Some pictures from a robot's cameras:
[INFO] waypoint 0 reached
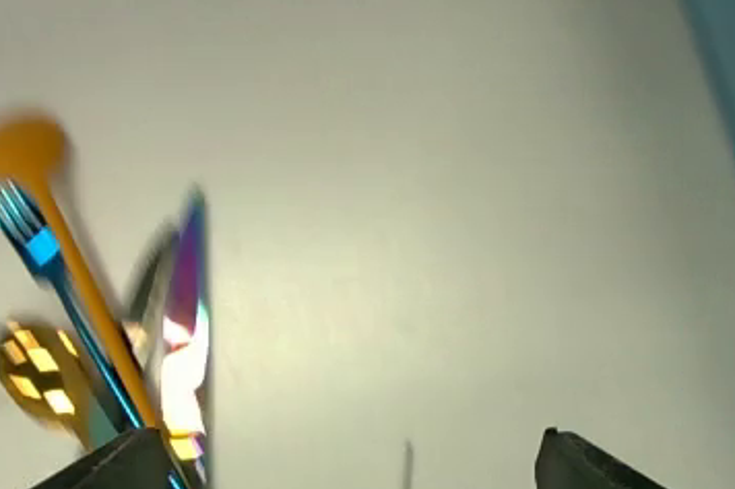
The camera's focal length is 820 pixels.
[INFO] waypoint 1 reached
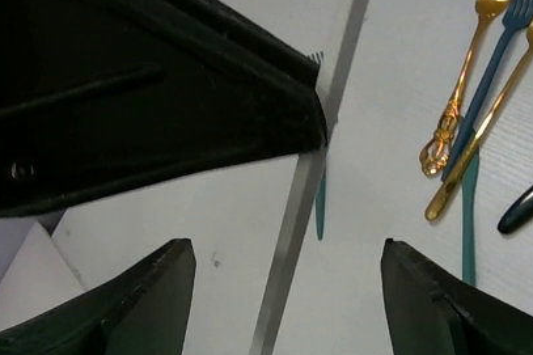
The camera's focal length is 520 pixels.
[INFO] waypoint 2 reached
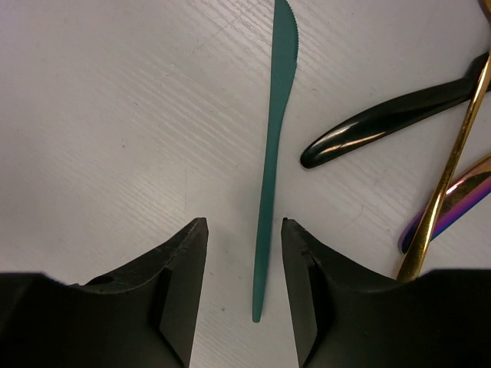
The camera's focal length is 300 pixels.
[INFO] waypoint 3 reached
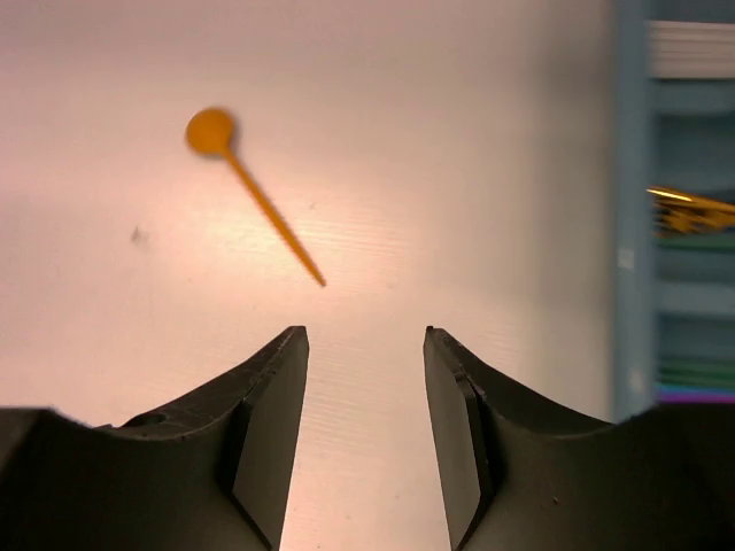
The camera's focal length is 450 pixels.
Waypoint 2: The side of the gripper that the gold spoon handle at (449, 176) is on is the right.
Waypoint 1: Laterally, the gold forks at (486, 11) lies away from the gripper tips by 161 millimetres right.
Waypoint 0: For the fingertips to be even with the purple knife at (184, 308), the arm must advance 153 millimetres.
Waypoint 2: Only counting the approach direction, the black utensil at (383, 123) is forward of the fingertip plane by 48 millimetres.
